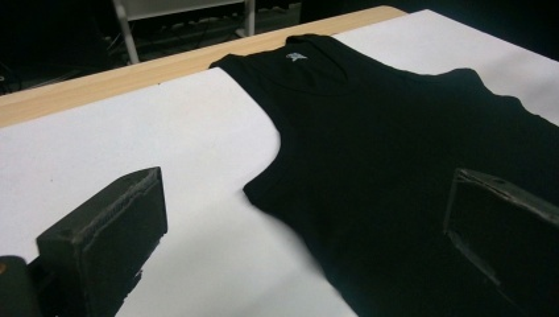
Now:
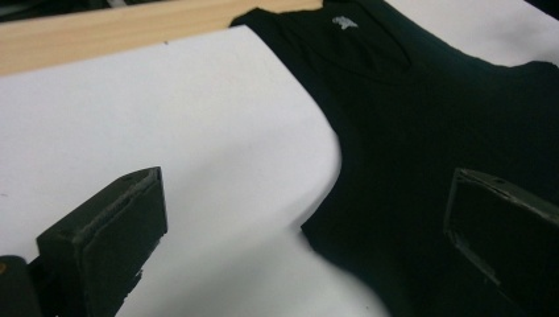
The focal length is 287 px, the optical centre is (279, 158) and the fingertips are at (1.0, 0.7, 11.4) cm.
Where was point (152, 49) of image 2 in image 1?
[149, 89]
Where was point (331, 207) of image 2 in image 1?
[267, 176]
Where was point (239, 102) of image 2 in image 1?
[208, 117]
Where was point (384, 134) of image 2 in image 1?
[316, 129]
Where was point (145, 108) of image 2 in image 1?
[142, 126]
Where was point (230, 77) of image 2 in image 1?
[203, 102]
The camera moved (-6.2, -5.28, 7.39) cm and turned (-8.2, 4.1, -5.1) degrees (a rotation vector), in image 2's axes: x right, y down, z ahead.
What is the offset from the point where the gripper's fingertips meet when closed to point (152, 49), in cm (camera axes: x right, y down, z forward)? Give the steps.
In image 1: (149, 89)
Lens distortion: small
Corrected for the turn = (149, 89) rotated by (8.2, -4.1, 5.1) degrees = (125, 27)
Shift in x = 125 - 152 = -27 px
Pixels from centre = 125 - 279 = -154 px
Depth = (focal length · move right - pixels from centre · move ahead) / shift = (287 · (-6.2) - (-154) · 7.39) / (-27) = (-1779.4 - (-1138.06)) / (-27) = -641.34 / (-27) = 23.8 cm
Right of the camera ≈ -10.6 cm
Down from the camera ≈ -9.1 cm
Offset = (right, down, depth) - fingertips = (-10.6, -9.1, 23.8) - (1.0, 0.7, 11.4) = (-11.6, -9.8, 12.4) cm
If I closed now, would that point be between the fingertips? no
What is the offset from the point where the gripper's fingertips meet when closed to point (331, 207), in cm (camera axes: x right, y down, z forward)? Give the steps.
In image 1: (267, 176)
Lens distortion: small
Corrected for the turn = (267, 176) rotated by (8.2, -4.1, 5.1) degrees = (247, 133)
Shift in x = 247 - 331 = -84 px
Pixels from centre = 247 - 279 = -32 px
Depth = (focal length · move right - pixels from centre · move ahead) / shift = (287 · (-6.2) - (-32) · 7.39) / (-84) = (-1779.4 - (-236.48)) / (-84) = -1542.92 / (-84) = 18.4 cm
Right of the camera = (x - centre x) · depth / focal length = (331 - 279) · 18.4 / 287 = 3.3 cm
Down from the camera = (y - centre y) · depth / focal length = (207 - 158) · 18.4 / 287 = 3.1 cm
Offset = (right, down, depth) - fingertips = (3.3, 3.1, 18.4) - (1.0, 0.7, 11.4) = (2.3, 2.4, 7.0) cm
If I closed now, would that point be between the fingertips? no
